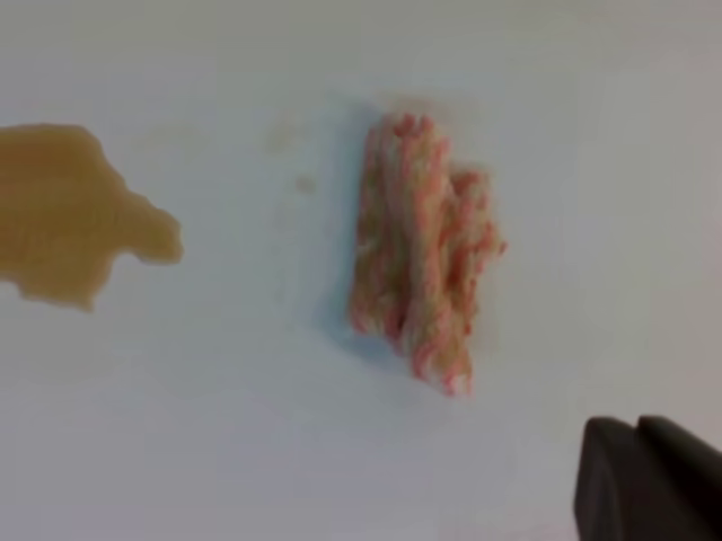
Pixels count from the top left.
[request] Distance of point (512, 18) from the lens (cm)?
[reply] 34.3
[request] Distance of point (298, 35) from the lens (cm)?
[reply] 33.9
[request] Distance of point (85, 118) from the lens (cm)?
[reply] 32.9
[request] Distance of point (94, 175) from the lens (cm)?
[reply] 32.4
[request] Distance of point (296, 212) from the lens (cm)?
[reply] 32.4
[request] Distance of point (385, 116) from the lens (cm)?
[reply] 33.2
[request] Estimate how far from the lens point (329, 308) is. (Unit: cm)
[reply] 31.7
